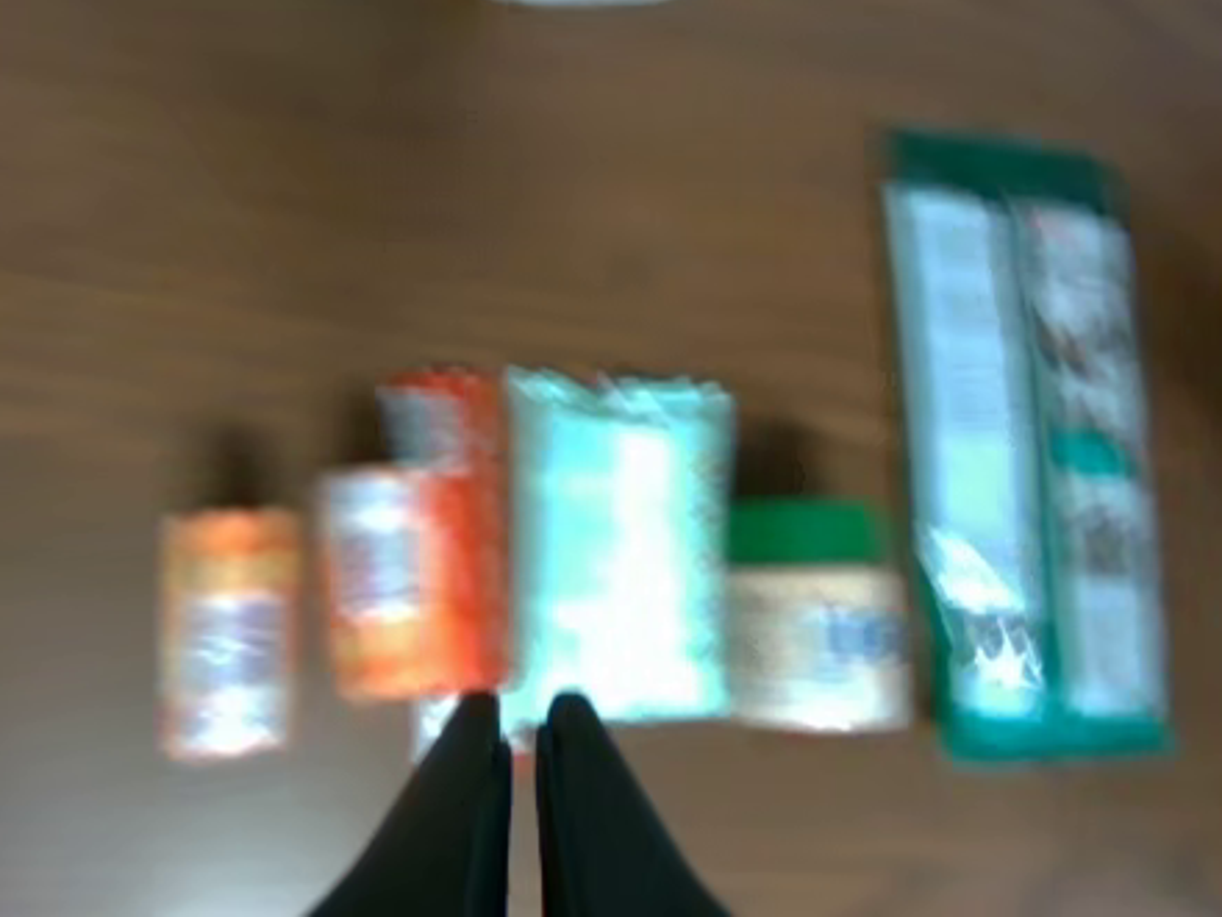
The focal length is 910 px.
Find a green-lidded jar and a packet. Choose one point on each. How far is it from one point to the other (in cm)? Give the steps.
Green-lidded jar: pixel (815, 593), depth: about 32.4 cm
Packet: pixel (1012, 254), depth: about 43.8 cm
Gap in the image plane: about 19.7 cm
Depth gap = 43.8 - 32.4 = 11.4 cm
Total distance = sqrt(gap in the image plane^2 + depth gap^2) = sqrt(19.7^2 + 11.4^2) = 22.8 cm
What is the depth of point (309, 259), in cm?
35.3
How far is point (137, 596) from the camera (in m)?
0.320
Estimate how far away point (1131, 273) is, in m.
0.473
